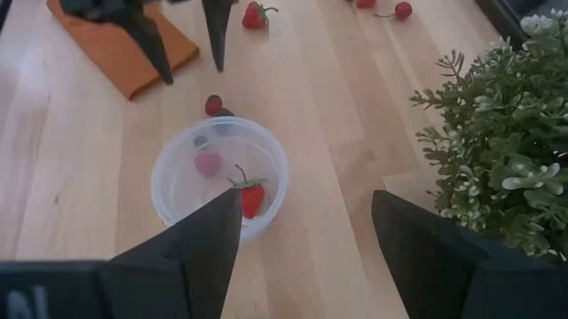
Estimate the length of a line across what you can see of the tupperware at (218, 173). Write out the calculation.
Actual size ≈ 10.7 cm
Edges: (156, 161), (287, 188)
Apparent size = sqrt((287 - 156)^2 + (188 - 161)^2) = 134 px
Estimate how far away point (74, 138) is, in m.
0.34
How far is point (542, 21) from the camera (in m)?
0.15
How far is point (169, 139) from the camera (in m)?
0.33
